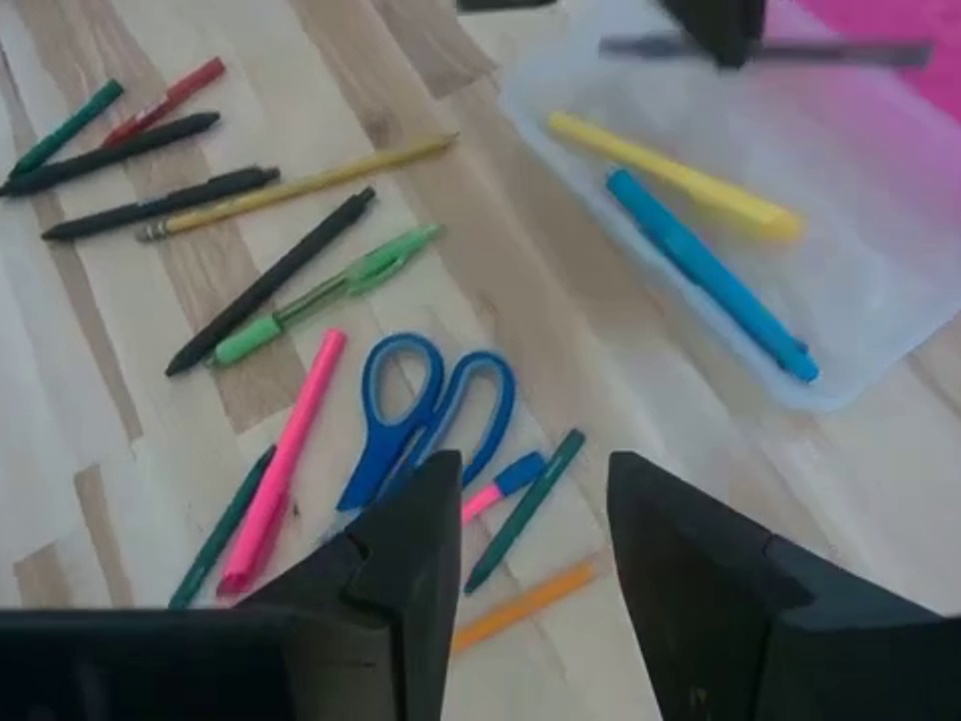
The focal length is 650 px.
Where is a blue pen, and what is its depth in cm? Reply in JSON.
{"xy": [661, 227], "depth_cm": 30.9}
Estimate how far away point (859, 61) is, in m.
0.32
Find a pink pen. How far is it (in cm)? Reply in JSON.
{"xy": [261, 523], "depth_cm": 30.3}
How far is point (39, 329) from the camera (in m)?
0.36
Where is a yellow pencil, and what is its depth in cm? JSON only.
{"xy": [767, 219], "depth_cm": 30.0}
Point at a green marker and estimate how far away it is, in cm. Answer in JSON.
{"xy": [377, 267], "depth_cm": 33.2}
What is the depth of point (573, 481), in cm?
29.5
